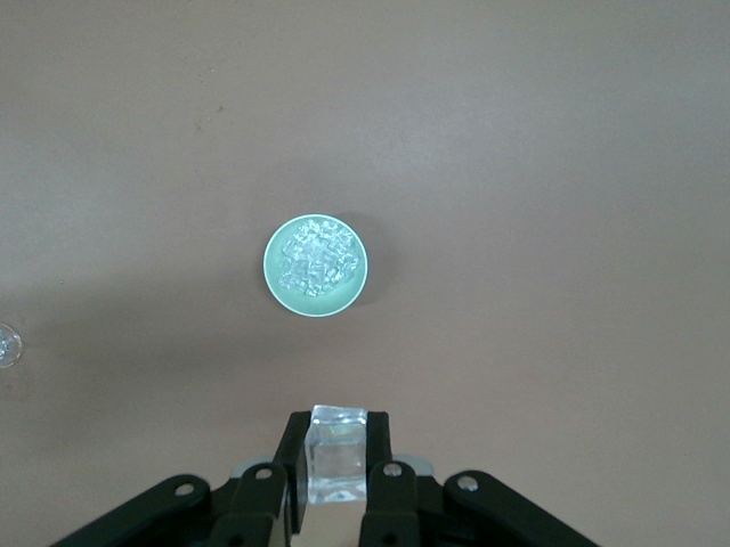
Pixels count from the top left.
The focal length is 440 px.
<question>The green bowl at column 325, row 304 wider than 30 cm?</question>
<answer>No</answer>
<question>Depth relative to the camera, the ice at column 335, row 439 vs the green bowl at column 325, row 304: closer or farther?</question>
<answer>Closer</answer>
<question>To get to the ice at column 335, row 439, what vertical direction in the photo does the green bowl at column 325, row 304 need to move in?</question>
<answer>Down</answer>
